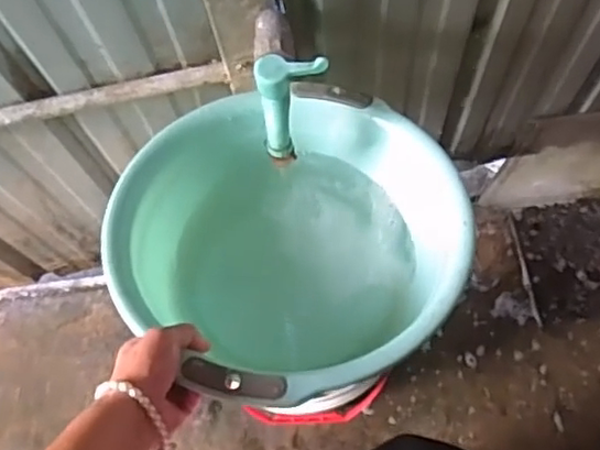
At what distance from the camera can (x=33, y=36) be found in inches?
27.31

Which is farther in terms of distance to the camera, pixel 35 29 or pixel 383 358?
pixel 35 29

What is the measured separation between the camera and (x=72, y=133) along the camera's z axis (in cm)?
88.8

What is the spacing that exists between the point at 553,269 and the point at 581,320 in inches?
4.50

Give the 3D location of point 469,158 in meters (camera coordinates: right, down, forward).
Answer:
(0.303, -0.118, 1.193)

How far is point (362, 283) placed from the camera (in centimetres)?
70.9

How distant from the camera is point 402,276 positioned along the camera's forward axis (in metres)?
0.704

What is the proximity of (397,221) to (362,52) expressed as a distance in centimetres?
21.3

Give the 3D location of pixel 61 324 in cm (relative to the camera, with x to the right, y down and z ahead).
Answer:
(-46.9, 19.5, 136.1)

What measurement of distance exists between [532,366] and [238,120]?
85.4 centimetres

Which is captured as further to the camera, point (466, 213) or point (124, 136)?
point (124, 136)

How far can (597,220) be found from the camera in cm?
138.0

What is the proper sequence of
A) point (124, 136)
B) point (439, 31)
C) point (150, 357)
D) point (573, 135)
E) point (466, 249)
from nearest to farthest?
point (150, 357) → point (466, 249) → point (439, 31) → point (124, 136) → point (573, 135)

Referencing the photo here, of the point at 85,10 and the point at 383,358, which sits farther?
the point at 85,10

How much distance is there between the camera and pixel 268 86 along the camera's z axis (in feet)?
1.971

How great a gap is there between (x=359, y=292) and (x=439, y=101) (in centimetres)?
39.0

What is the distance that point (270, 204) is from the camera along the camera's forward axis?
28.36 inches

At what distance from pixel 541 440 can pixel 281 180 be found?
0.819m

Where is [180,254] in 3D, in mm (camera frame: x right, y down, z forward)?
(-121, 30, 692)

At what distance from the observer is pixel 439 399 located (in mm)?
1271

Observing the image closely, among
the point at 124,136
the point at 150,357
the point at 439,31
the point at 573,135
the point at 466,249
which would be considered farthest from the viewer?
the point at 573,135

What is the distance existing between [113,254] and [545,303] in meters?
0.980

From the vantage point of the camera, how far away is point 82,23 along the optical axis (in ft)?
2.238
